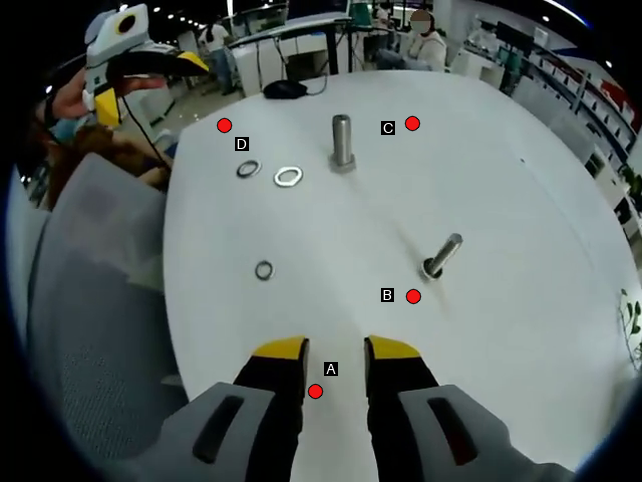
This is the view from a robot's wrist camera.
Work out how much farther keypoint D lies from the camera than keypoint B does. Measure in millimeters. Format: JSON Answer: {"estimate_mm": 184}
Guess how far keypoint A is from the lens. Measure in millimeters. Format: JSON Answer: {"estimate_mm": 134}
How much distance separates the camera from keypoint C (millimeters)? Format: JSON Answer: {"estimate_mm": 298}
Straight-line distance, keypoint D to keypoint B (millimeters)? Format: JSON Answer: {"estimate_mm": 448}
